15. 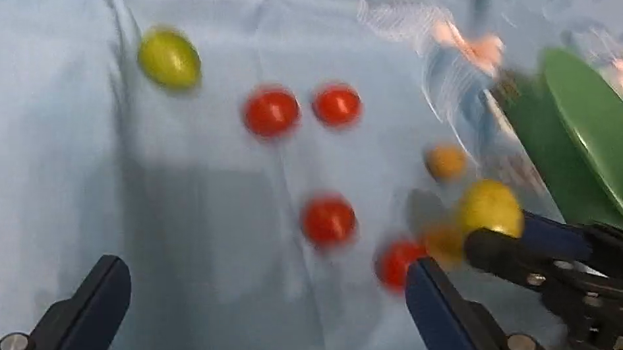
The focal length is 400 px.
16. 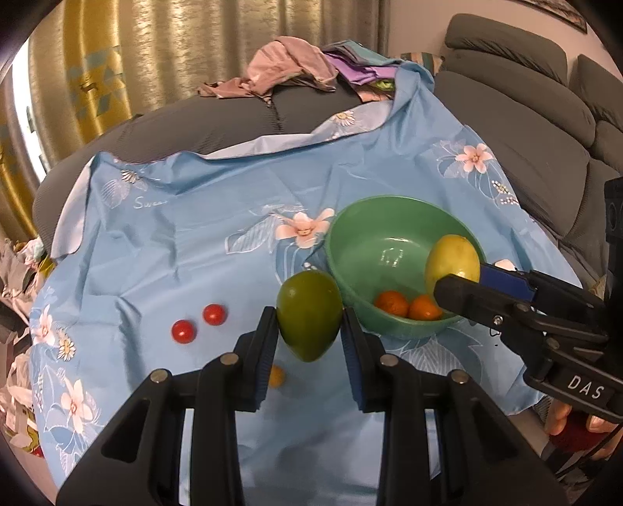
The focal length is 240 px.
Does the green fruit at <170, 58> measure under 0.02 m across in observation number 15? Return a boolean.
False
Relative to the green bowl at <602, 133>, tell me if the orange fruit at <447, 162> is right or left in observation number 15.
Left
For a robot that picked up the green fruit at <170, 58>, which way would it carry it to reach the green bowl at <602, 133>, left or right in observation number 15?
Right
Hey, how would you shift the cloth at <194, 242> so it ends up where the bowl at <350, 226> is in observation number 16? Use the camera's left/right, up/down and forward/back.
Right by 0.250 m, up by 0.018 m, back by 0.042 m
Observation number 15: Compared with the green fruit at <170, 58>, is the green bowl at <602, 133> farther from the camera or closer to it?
Farther
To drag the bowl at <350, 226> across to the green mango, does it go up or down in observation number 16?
Down
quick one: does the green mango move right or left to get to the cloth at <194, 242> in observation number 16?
Left
